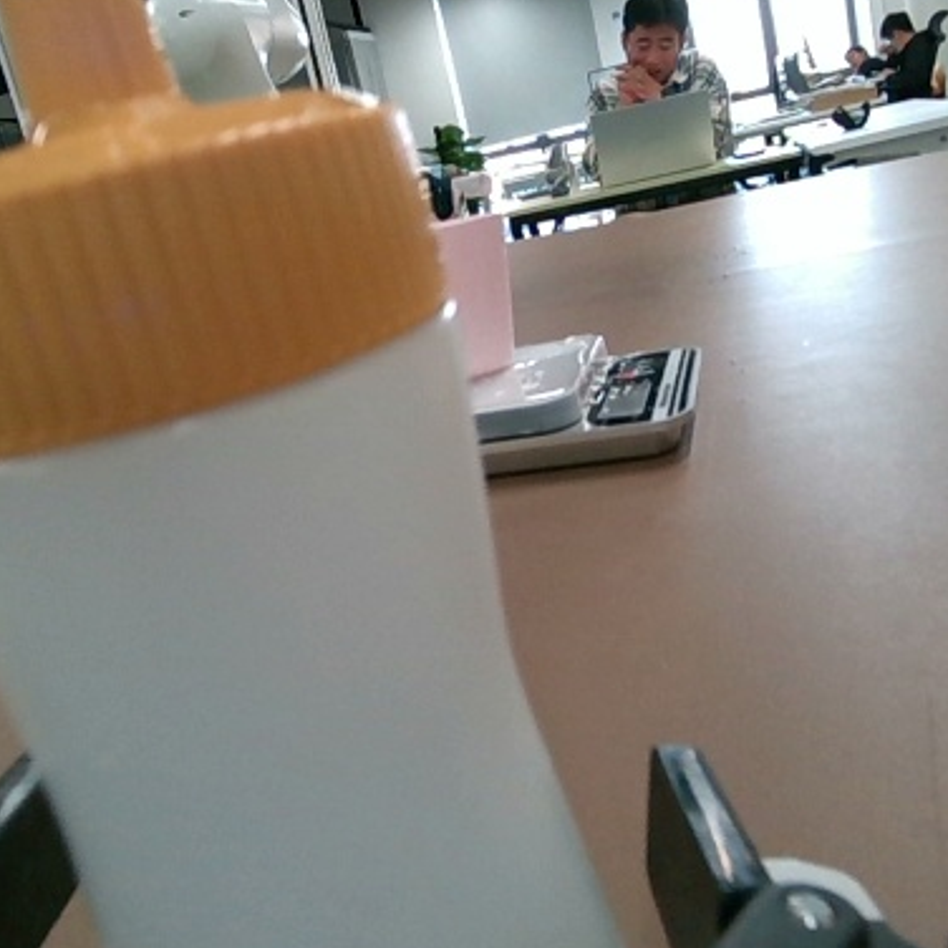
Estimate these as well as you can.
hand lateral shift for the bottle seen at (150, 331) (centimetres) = left 0.9
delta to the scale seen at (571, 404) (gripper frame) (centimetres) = right 7.7, up 2.7, forward 31.0
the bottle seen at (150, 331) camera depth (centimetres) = 6.5
